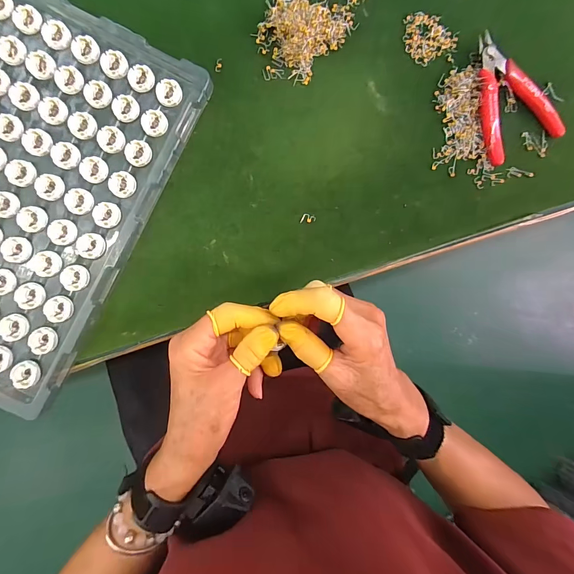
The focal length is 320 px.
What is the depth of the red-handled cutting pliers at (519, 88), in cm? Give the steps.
Edges: (486, 31), (499, 166)
Real size parallel to the image plane ≈ 13.4 cm
Apparent size = √((499 - 486)² + (166 - 31)²) = 136 px
Distance = focal length · real size / apparent size = 320 · 13.4 / 136 = 31.5 cm
